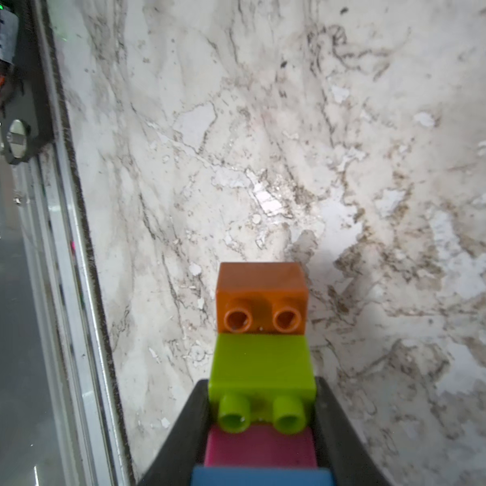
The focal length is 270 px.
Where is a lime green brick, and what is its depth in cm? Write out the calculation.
Pixel: (261, 383)
Opposite edges: (209, 382), (315, 384)
Size in pixels = sqrt((315 - 209)^2 + (384 - 382)^2) = 106 px
Physical size: about 3.1 cm
Depth = focal length * physical size / size in pixels = 270 * 3.1 / 106 = 7.9 cm
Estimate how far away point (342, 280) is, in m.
0.12
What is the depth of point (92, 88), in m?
0.20
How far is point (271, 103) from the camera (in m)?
0.13
